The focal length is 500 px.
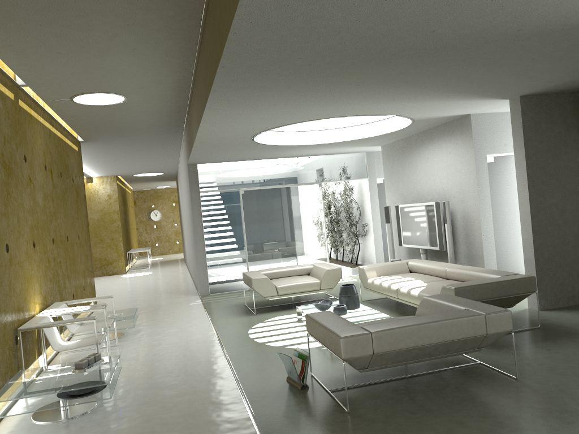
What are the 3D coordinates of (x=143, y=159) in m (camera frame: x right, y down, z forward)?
(-3.89, -1.53, 13.39)

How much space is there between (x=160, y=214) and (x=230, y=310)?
1727 centimetres

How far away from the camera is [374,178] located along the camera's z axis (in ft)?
36.6

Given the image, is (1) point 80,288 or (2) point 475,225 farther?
(1) point 80,288

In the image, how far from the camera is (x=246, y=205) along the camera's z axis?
1045 centimetres

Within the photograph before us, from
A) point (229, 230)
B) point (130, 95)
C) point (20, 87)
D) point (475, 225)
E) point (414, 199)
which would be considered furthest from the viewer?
point (229, 230)

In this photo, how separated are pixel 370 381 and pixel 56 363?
3.87 m

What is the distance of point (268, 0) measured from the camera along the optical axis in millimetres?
2745

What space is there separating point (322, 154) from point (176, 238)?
15.6 m

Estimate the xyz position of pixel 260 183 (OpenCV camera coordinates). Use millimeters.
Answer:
(-602, -709, 10568)

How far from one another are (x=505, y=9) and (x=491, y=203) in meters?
4.53

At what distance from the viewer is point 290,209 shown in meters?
10.7

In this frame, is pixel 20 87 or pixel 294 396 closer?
pixel 294 396

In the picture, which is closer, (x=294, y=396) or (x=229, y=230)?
(x=294, y=396)

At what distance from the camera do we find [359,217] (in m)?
11.9

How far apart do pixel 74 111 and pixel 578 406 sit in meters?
7.00

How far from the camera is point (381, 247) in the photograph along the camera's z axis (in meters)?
11.2

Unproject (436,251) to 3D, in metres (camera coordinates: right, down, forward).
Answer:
(2.51, 0.60, 8.58)

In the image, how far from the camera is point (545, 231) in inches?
249

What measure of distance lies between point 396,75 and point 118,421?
3.83 metres

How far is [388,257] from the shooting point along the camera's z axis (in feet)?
37.5

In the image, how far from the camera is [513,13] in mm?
3317

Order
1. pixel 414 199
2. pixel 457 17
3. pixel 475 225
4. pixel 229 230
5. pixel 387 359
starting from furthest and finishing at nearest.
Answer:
pixel 229 230 > pixel 414 199 > pixel 475 225 > pixel 387 359 > pixel 457 17
